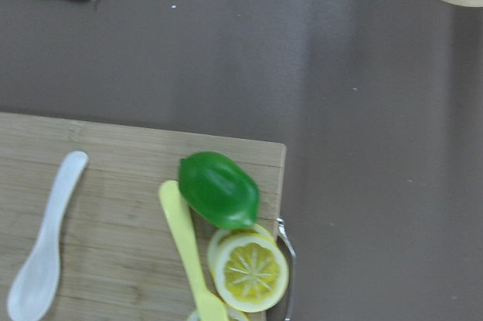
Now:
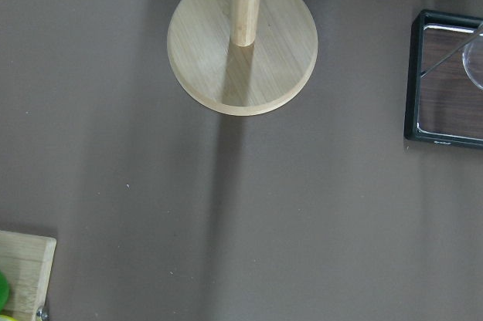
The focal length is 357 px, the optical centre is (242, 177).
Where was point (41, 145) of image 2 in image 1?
[258, 50]
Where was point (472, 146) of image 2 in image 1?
out of view
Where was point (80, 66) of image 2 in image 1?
out of view
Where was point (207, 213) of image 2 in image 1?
[446, 116]
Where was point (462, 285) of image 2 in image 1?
out of view
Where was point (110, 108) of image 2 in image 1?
[330, 6]
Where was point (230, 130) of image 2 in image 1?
[467, 23]
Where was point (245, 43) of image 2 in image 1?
out of view
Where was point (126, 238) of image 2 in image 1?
[358, 144]
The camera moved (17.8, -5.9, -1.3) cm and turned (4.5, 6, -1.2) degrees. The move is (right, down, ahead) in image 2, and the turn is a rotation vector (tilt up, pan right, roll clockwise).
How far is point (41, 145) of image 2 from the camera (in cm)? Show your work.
Match in image 1: (258, 50)
Lens distortion: small
Without the rotation = (258, 50) rotated by (-4.5, -6, 1.2) degrees = (223, 81)
Parallax in x = 223 - 41 = 182 px
Pixels from centre = 223 - 242 = -19 px
Depth = (focal length * move right - pixels from centre * move ahead) / parallax = (357 * 17.8 - (-19) * (-1.3)) / 182 = (6354.6 - 24.7) / 182 = 6329.9 / 182 = 34.8 cm
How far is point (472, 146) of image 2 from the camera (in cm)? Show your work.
Match in image 1: out of view, so can't triangulate
Depth: about 35.3 cm
